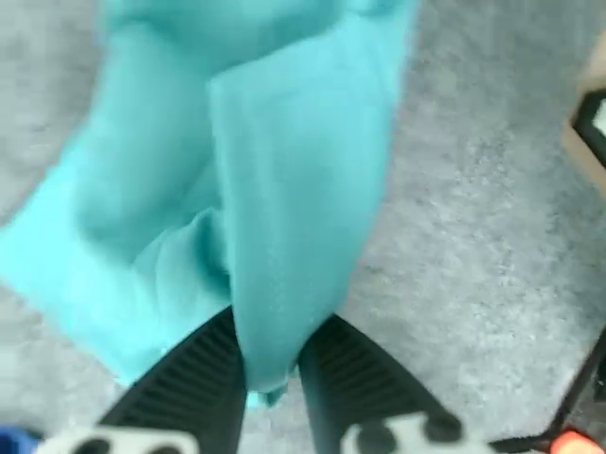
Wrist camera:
[INFO] foreground pick, the surface at (370, 438) vs the surface at (115, 62): the surface at (370, 438)
[INFO] the surface at (446, 439) distance from the surface at (115, 62): 0.17m
[INFO] the surface at (446, 439) camera distance: 0.07m
[INFO] the surface at (204, 383) or the surface at (551, 380) in front: the surface at (204, 383)
[INFO] the surface at (563, 254) behind the surface at (317, 355) (depth): 0.08m
